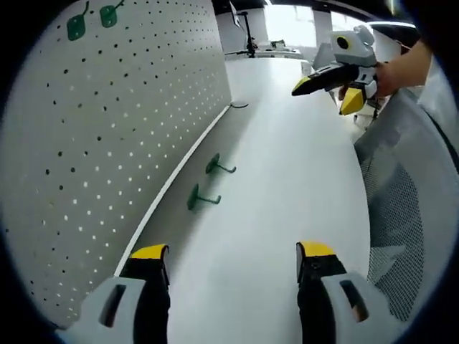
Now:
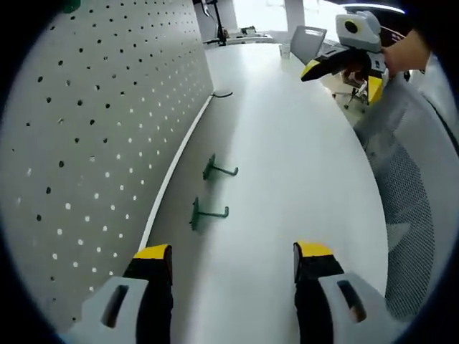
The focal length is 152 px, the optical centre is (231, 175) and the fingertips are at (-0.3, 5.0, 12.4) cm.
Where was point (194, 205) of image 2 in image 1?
[194, 190]
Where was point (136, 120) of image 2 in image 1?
[148, 127]
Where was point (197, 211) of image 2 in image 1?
[195, 194]
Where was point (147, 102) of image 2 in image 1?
[160, 112]
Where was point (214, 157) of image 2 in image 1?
[218, 156]
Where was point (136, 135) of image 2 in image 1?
[147, 138]
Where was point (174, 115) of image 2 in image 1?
[185, 125]
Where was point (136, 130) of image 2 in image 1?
[147, 135]
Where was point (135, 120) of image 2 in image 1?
[147, 126]
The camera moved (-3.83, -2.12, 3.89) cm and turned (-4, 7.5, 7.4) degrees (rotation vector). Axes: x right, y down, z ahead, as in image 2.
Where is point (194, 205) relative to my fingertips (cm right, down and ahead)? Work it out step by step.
In image 1: (194, 190)
Lens distortion: small
Corrected for the turn = (194, 190) rotated by (4, -7.5, -7.4) degrees = (174, 186)
Parallax in x = 174 − 194 = -20 px
Pixels from centre = 174 − 231 = -57 px
Depth = (focal length × move right − pixels from centre × move ahead) ÷ parallax = (152 × (-3.83) − (-57) × 3.89) ÷ (-20) = (-582.16 − (-221.73)) ÷ (-20) = -360.43 ÷ (-20) = 18.0 cm
Right of the camera ≈ -4.5 cm
Down from the camera ≈ 3.7 cm
From the fingertips = (right, down, depth) − fingertips = (-4.5, 3.7, 18.0) − (-0.3, 5.0, 12.4) = (-4.2, -1.3, 5.6) cm
Between the fingers? no
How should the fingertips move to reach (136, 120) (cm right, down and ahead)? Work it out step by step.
In image 1: (148, 127)
Lens distortion: too large to triangulate
Depth ≈ 15.3 cm
Right of the camera ≈ -11.7 cm
Down from the camera ≈ -6.8 cm
From the fingertips = (right, down, depth) − fingertips = (-11.7, -6.8, 15.3) − (-0.3, 5.0, 12.4) = (-11.4, -11.8, 2.9) cm
Between the fingers? no
